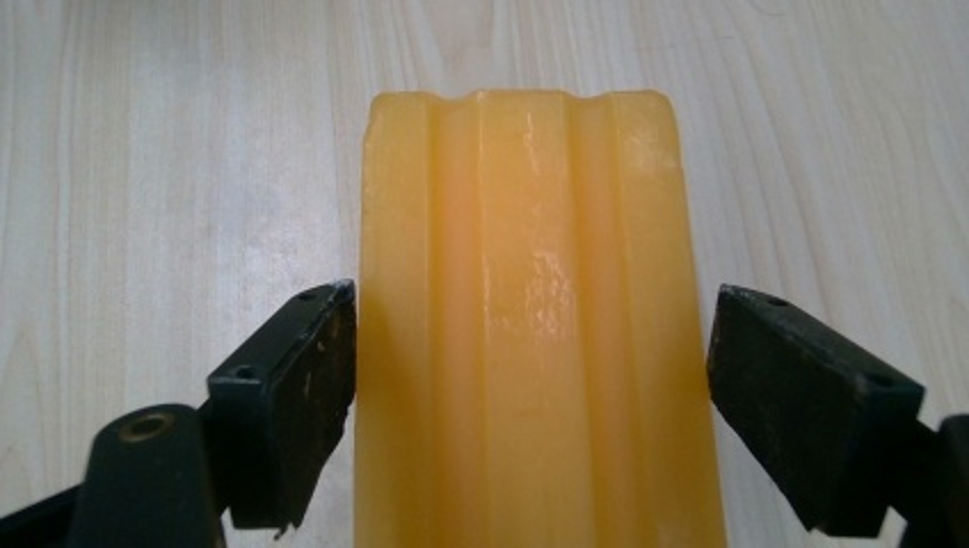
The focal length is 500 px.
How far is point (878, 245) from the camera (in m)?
0.197
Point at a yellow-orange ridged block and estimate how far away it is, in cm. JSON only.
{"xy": [535, 430], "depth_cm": 9.9}
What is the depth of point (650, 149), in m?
0.110
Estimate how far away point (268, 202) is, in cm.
19.8
